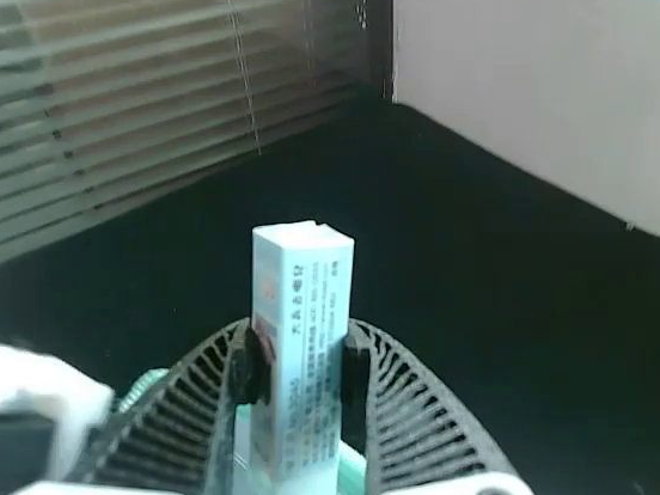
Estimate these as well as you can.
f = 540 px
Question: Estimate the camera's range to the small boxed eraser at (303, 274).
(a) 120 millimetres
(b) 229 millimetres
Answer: a

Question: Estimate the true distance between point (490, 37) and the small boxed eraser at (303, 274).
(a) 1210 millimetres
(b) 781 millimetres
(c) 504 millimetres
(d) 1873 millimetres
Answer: c

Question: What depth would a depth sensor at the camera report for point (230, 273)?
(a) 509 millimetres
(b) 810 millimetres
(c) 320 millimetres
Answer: a

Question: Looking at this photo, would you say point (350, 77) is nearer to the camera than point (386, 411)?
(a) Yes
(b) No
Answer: b

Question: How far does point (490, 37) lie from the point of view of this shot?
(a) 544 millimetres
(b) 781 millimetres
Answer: a

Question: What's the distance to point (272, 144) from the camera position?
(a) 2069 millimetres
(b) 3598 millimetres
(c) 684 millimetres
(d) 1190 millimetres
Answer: c

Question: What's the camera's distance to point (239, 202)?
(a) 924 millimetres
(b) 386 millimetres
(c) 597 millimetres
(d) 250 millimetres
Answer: c

